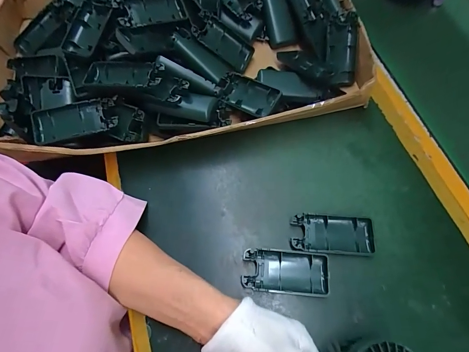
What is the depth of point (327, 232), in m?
0.33
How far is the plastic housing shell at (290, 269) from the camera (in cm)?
31.7
